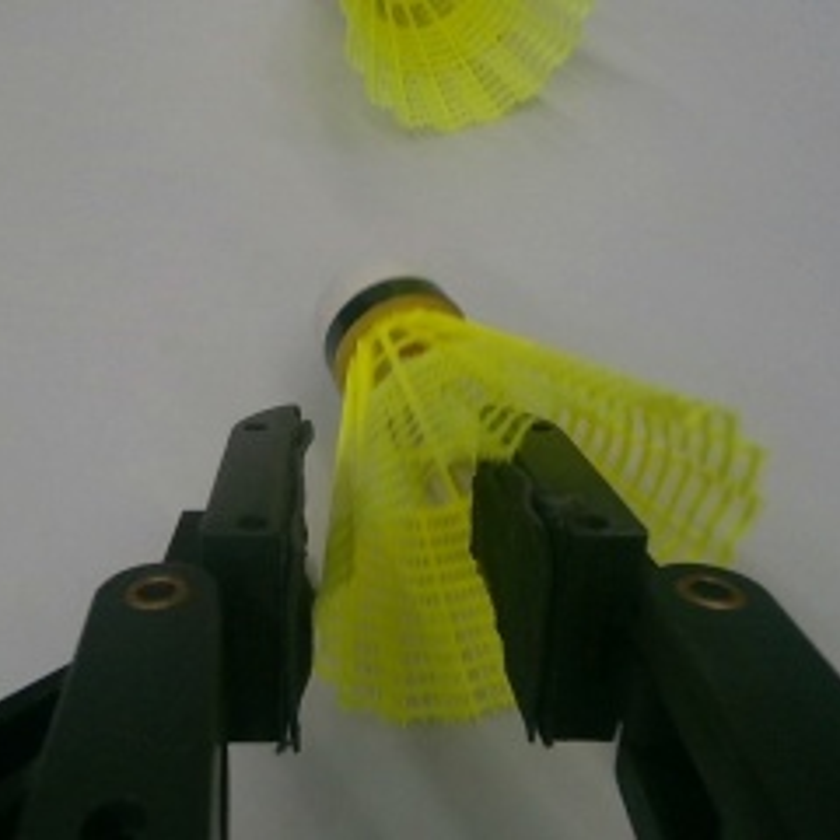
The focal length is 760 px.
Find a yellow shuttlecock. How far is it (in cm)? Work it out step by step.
Pixel: (456, 61)
Edge pixels: (351, 66), (558, 66)
Size in pixels = 558 - 351 = 207 px
Physical size: about 5.6 cm
Distance = focal length * physical size / size in pixels = 760 * 5.6 / 207 = 20.6 cm
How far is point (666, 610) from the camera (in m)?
0.07
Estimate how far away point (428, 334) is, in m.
0.11
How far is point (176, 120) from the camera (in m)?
0.21
